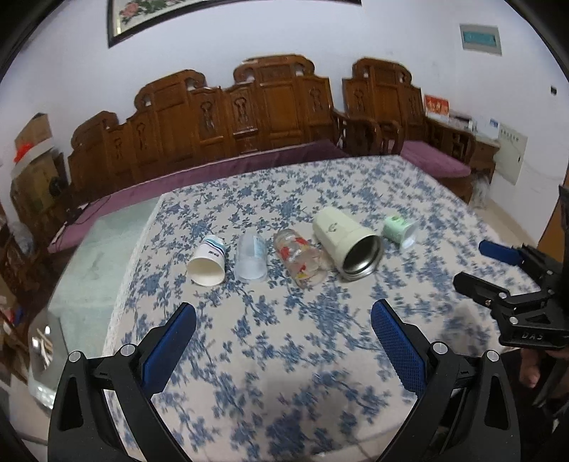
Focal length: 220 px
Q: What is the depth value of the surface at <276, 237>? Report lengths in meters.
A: about 0.407 m
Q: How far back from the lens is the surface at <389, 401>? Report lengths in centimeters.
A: about 20.5 cm
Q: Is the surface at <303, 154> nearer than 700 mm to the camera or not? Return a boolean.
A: false
